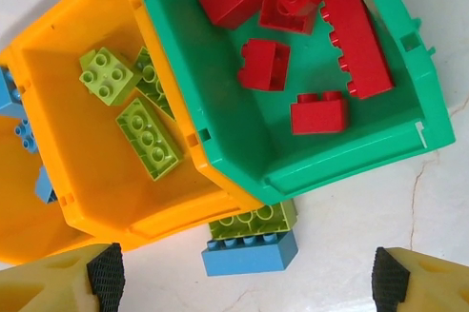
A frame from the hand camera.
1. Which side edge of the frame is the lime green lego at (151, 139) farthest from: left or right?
right
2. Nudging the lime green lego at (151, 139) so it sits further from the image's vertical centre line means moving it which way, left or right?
left
